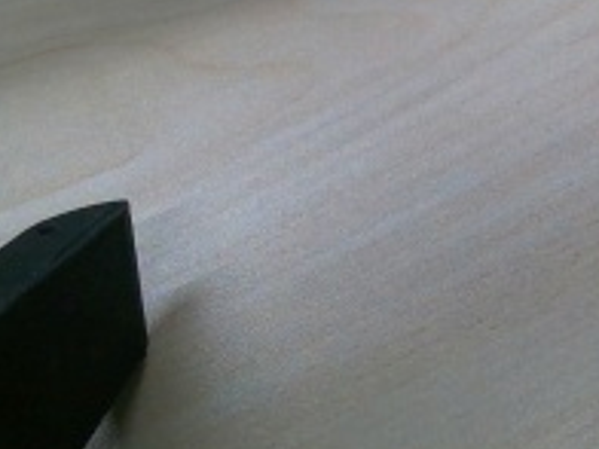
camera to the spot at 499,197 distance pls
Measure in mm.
118 mm
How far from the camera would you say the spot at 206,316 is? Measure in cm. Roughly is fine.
12 cm
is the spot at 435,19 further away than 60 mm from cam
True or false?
true
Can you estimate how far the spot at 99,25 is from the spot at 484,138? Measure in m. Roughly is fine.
0.08 m
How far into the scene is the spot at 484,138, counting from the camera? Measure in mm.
123 mm
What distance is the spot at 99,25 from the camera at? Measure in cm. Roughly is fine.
15 cm
